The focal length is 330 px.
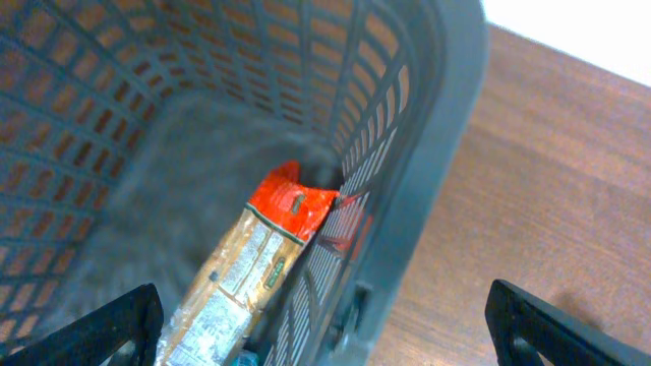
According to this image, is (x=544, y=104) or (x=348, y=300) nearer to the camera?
(x=348, y=300)

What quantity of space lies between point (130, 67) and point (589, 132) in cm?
54.3

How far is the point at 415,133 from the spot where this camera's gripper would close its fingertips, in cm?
8.8

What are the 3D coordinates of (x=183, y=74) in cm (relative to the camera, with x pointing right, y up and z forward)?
(-15.7, 12.0, 36.1)

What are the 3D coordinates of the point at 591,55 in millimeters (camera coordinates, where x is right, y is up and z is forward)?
(350, 170, 432)

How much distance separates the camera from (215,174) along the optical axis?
38.0 centimetres

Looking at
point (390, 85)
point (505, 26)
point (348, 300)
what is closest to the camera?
point (348, 300)

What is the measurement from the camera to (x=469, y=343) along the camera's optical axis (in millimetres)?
376

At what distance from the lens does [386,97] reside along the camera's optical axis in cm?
22.1

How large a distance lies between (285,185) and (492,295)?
264 millimetres

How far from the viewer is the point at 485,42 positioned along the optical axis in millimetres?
157

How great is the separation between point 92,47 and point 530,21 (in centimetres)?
49.9

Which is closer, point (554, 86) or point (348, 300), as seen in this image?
point (348, 300)

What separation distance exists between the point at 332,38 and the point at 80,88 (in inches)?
9.00

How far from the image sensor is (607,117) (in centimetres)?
42.5

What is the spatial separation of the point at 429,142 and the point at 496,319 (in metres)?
0.078

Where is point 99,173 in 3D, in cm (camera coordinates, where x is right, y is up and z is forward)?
(-23.6, 1.1, 34.0)

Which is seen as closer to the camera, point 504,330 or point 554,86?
point 504,330

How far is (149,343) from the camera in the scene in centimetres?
9.0

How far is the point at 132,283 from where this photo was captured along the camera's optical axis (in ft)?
1.175

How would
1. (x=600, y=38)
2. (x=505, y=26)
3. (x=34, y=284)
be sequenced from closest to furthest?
1. (x=34, y=284)
2. (x=600, y=38)
3. (x=505, y=26)

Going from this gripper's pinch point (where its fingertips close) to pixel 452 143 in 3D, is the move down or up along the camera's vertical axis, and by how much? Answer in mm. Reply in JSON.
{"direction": "up", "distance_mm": 51}

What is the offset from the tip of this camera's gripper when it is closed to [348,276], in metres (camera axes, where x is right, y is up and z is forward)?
(0.009, -0.001, 0.031)

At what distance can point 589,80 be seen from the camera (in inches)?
17.09

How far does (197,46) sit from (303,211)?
0.620 feet

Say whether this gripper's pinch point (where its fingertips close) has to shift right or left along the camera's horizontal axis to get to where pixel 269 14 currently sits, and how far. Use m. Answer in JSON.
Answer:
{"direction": "left", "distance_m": 0.041}

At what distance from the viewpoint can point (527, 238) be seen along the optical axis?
0.397m
